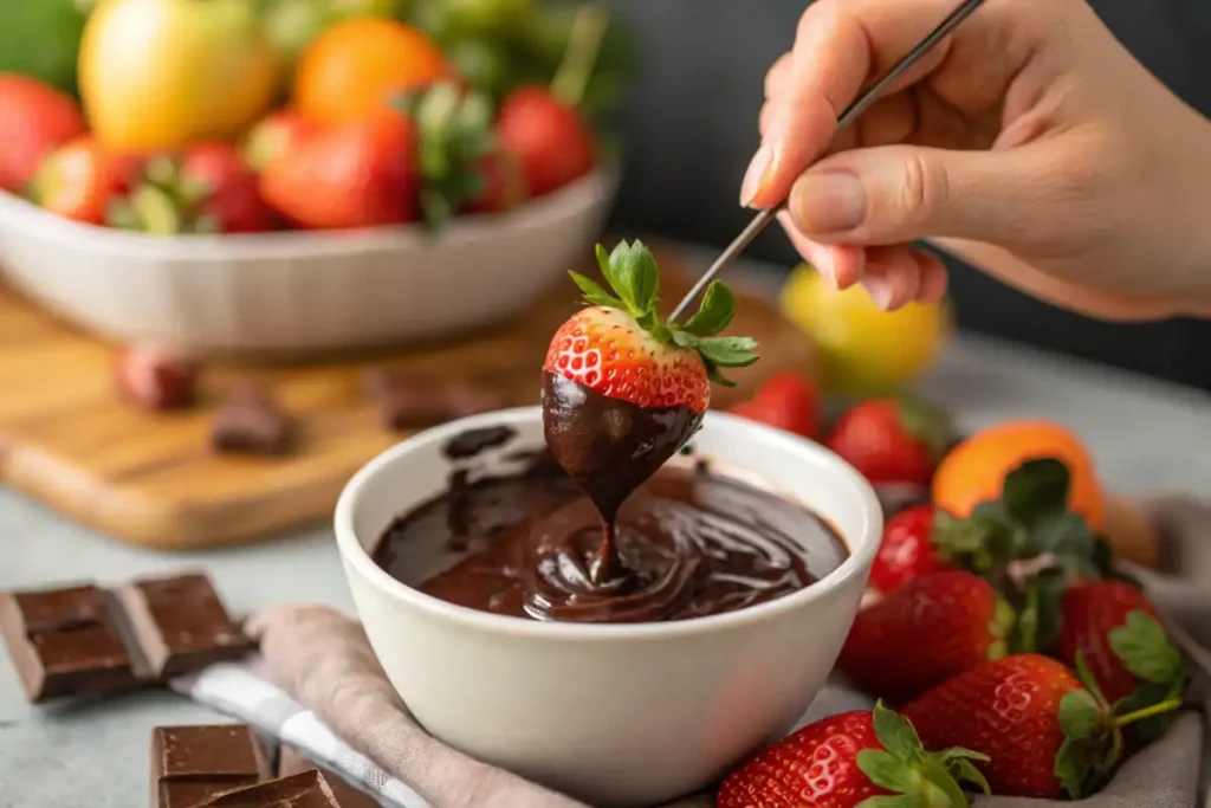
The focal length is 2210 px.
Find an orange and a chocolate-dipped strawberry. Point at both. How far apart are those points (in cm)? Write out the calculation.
Orange: at (1005, 457), depth ≈ 64.0 cm
Chocolate-dipped strawberry: at (629, 382), depth ≈ 48.3 cm
Gap in the image plane ≈ 11.3 cm
Depth gap = 64.0 − 48.3 = 15.7 cm
Total distance = √(gap in the image plane² + depth gap²) = √(11.3² + 15.7²) = 19.3 cm
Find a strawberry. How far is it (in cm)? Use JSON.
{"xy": [1029, 724], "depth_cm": 50.7}
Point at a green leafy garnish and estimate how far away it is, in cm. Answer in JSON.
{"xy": [645, 302], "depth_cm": 48.8}
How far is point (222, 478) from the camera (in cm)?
67.6
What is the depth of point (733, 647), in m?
0.478
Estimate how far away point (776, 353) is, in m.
0.790
